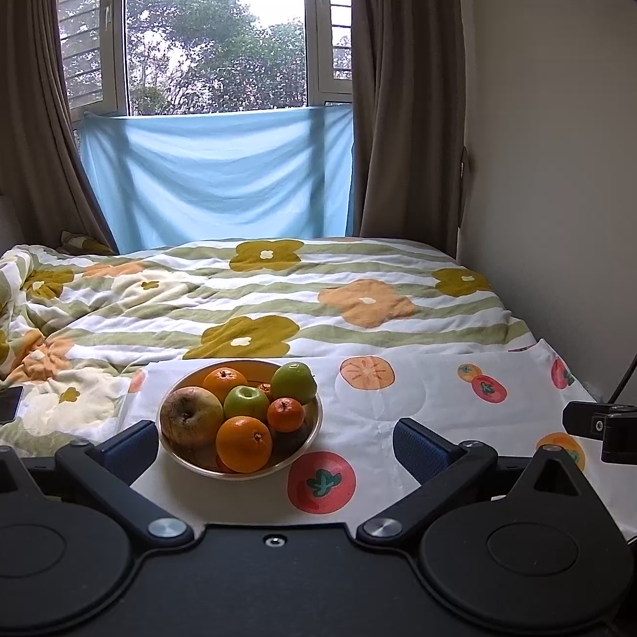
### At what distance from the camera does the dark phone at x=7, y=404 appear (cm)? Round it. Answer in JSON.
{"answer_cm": 72}

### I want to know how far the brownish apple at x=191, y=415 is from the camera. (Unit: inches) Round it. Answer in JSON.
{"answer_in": 15}

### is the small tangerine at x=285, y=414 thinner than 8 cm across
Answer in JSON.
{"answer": true}

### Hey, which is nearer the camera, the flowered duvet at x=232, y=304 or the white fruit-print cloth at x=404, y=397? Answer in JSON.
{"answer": "white fruit-print cloth"}

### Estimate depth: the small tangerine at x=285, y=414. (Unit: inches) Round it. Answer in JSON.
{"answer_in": 15}

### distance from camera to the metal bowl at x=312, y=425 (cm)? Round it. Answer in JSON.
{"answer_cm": 42}

